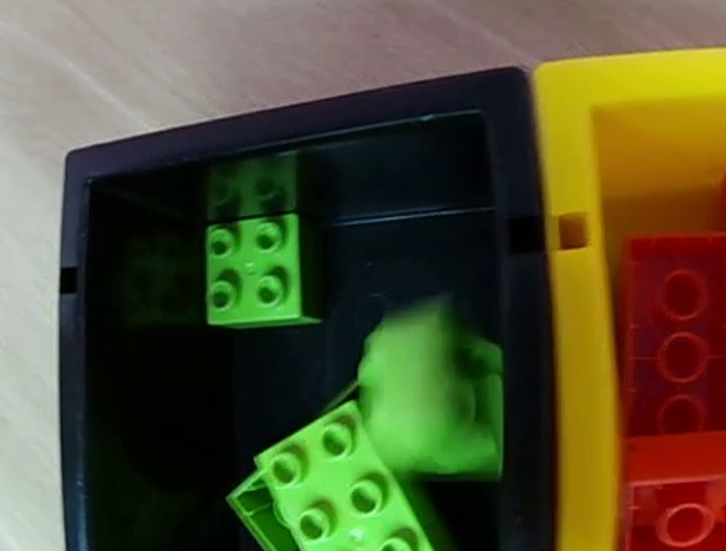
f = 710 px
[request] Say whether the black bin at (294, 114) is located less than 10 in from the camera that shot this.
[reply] yes
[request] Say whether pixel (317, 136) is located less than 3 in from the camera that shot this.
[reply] no
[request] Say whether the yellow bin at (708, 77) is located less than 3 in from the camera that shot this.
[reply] no
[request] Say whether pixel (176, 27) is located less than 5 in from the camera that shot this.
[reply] no
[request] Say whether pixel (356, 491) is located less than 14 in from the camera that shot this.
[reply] yes
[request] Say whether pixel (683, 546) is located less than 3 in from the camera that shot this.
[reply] no
